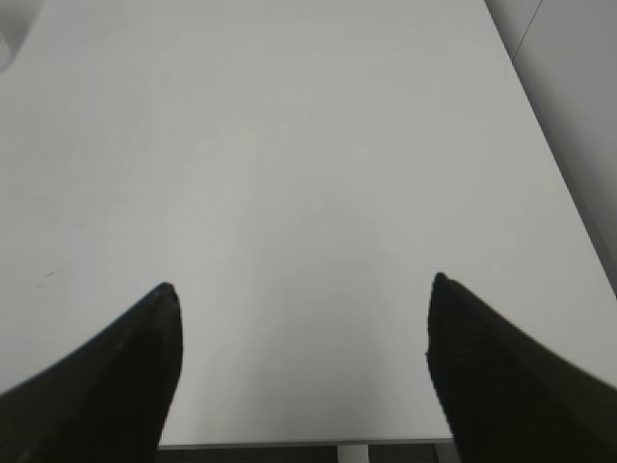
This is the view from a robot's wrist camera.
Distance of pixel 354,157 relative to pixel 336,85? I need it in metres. 0.102 m
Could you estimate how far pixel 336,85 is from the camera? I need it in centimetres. That's 50.5 cm.
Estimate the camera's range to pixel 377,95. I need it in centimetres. It's 50.1 cm away.
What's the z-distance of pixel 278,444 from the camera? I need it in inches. It's roughly 12.0 in from the lens.
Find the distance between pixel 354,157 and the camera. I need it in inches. Maybe 17.6 in.
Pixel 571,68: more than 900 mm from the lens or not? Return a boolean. false
